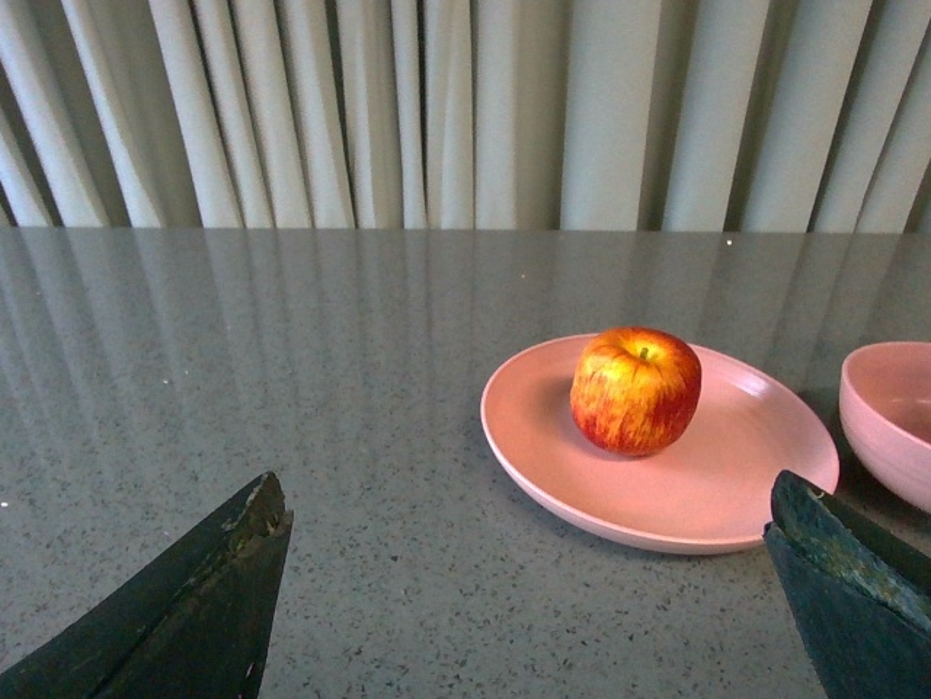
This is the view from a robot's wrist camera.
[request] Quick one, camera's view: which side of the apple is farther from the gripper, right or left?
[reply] right
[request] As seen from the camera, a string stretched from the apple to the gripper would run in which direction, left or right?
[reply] left
